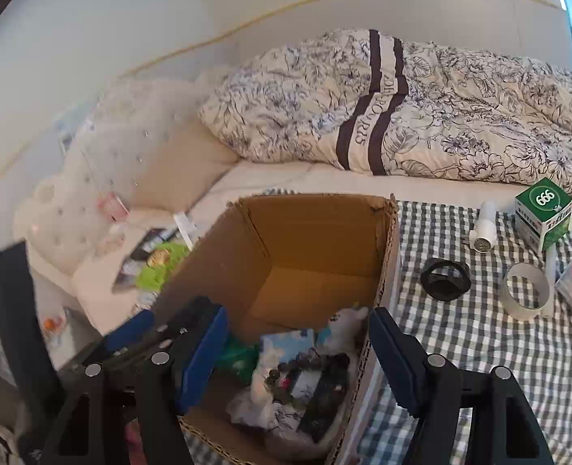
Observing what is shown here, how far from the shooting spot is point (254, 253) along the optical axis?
1.267 ft

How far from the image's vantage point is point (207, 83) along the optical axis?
1254 mm

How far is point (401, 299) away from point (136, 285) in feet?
1.827

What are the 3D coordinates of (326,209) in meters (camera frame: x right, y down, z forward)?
(0.049, -0.028, 0.298)

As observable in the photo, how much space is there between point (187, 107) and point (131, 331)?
1.301 m

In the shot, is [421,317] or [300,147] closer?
[421,317]

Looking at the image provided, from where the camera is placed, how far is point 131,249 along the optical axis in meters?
0.683

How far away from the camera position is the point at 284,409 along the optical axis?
0.607ft

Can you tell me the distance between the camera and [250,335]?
342mm

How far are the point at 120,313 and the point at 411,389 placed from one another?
0.610 metres

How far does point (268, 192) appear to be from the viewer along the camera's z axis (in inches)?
24.13

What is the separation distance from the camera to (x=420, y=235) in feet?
1.245

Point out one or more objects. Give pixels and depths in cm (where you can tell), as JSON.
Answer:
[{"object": "black ring", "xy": [445, 279]}, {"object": "checked cloth", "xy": [501, 356]}, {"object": "dark bead string", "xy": [310, 367]}, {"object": "white bottle", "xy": [483, 232], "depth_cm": 29.4}, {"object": "tape roll", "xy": [526, 291]}, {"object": "green packet", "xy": [238, 356], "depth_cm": 28.7}]

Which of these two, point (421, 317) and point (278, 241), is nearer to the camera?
point (421, 317)

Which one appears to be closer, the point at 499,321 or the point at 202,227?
the point at 499,321

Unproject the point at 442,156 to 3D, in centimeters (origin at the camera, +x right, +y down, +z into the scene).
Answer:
(33.0, -16.7, 44.2)

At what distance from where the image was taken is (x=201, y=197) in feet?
2.524

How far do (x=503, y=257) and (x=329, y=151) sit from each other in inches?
18.58
